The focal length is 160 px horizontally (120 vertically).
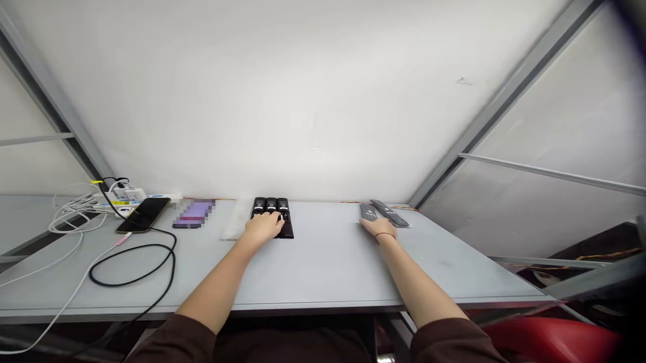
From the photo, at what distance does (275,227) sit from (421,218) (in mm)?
547

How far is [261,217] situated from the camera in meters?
0.34

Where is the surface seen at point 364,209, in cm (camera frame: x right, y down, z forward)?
(13.5, 13.5, 63.5)

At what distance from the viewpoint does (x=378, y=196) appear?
0.75 m

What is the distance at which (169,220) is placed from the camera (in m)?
0.36

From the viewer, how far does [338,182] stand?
672 millimetres

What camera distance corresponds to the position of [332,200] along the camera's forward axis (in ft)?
2.21

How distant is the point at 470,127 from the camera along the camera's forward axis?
2.079 ft

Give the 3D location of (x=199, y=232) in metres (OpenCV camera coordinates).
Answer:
(-0.333, 0.186, 0.365)

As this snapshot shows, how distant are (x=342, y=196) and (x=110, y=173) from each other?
32.20 inches

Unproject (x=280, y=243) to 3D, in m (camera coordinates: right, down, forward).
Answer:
(-0.115, 0.223, 0.421)

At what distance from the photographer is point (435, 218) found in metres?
0.82

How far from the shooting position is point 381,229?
0.48 meters

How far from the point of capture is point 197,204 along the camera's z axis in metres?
0.46

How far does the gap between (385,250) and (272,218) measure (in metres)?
0.28
